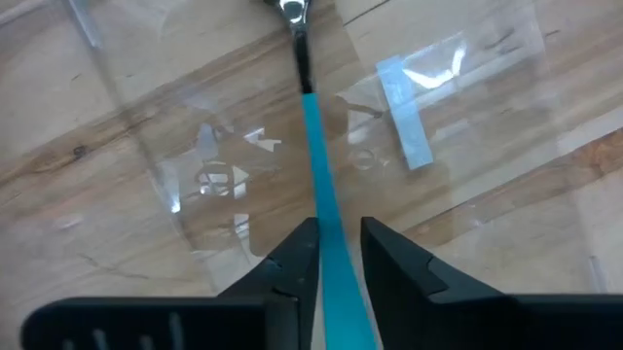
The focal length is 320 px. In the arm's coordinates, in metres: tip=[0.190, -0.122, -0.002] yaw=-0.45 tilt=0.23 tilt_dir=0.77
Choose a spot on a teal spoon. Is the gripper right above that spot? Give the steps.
Teal spoon: at (321, 175)
Where the gripper would land: (340, 228)
Error right in the image ≈ -0.007 m
Error up in the image ≈ 0.019 m
Image right, in the arm's axes = (cos(yaw), sin(yaw)) = (cos(-0.45), sin(-0.45)) = (0.900, -0.435)
Image up, in the arm's axes = (-sin(yaw), cos(yaw)) = (0.435, 0.900)
Move = error right × image right + error up × image up = -0.007 × (0.900, -0.435) + 0.019 × (0.435, 0.900) = (0.002, 0.020) m
New position = tip + move = (0.190, -0.122) + (0.002, 0.020) = (0.192, -0.102) m
Length of the move = √(0.002² + 0.020²) = 0.02010 m
Lined up (within 0.02 m)? 0.02010 ≥ 0.02, so no
